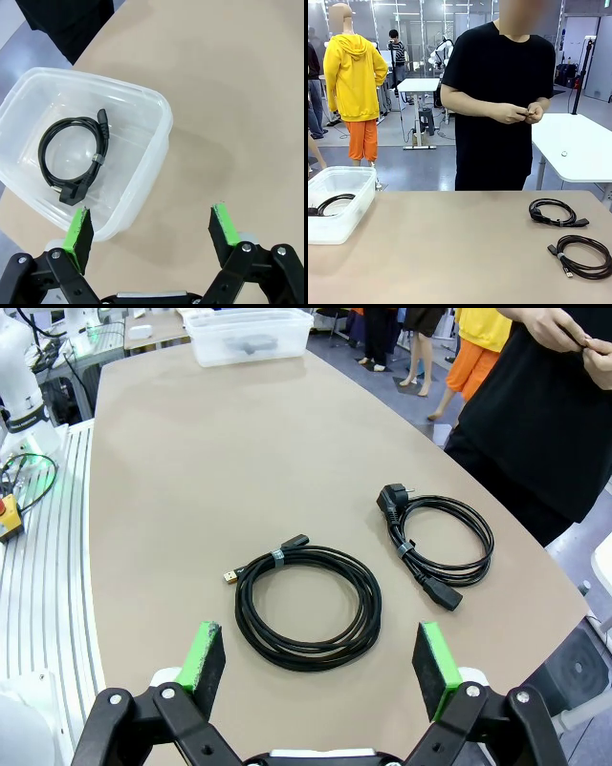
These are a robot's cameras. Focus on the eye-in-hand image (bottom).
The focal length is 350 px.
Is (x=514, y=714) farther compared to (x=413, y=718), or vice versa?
(x=413, y=718)

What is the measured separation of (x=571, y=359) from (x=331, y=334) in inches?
161.88

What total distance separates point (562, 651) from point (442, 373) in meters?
3.401

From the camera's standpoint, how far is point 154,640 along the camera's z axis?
0.327 m

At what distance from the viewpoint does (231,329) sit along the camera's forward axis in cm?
71.1

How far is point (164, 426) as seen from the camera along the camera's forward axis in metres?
0.593

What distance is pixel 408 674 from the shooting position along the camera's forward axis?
0.320 m

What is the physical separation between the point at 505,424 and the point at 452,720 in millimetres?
668

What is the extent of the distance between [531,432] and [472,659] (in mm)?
458

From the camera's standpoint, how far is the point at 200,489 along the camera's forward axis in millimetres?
479

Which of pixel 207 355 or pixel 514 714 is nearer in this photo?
pixel 514 714

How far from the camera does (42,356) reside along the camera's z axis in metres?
1.320

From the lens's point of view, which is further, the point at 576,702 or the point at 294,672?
the point at 576,702

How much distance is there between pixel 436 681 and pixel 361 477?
0.441 m

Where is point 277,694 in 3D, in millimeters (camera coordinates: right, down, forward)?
(-27, 140, 302)

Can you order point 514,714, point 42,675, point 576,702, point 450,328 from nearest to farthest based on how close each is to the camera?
1. point 514,714
2. point 42,675
3. point 576,702
4. point 450,328

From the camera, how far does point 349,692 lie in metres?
0.307

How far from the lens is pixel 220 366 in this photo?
0.795m

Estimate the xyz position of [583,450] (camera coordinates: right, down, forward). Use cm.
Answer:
(50.1, -17.2, 46.7)

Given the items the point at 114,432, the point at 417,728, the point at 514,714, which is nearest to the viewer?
the point at 514,714

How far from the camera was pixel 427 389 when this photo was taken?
2.809 m

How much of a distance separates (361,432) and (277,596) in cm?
37.3

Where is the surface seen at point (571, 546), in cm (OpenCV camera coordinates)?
(162.6, 0.5, 169.7)
